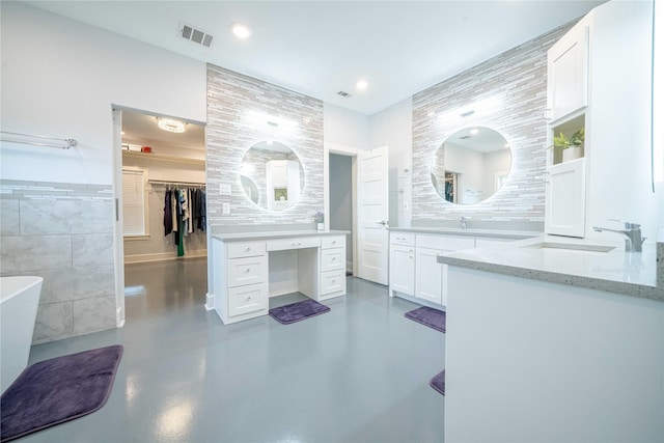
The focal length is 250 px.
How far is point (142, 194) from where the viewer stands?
217 inches

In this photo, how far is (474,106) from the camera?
9.59 ft

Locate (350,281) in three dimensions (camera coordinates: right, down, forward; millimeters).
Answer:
(290, 961, 3986)

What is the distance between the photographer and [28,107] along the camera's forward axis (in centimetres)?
209

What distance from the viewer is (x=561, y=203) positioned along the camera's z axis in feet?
6.08

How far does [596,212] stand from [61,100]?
4.24 m

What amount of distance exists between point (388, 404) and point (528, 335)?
1016 mm

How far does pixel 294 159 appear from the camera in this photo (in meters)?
3.52

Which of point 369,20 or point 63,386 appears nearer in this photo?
point 63,386

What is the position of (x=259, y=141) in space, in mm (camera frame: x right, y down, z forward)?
(-931, -1031, 3223)

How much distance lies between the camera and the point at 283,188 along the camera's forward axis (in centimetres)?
344

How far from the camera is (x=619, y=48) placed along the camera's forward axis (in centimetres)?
153

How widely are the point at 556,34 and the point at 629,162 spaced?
163 centimetres

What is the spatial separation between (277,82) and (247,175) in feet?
4.21

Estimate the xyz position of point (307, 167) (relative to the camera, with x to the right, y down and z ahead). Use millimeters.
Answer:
(-353, -781, 3611)

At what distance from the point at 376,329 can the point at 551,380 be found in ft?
5.74

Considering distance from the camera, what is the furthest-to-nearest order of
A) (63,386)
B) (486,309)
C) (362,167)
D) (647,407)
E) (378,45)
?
(362,167)
(378,45)
(63,386)
(486,309)
(647,407)

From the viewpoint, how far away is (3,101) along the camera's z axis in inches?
79.5

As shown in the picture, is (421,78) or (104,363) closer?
(104,363)

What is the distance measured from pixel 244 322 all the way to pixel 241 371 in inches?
33.3

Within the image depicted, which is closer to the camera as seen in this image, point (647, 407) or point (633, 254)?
point (647, 407)

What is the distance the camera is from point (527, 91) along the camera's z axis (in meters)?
2.51

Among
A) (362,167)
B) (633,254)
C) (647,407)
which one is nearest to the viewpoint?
(647,407)
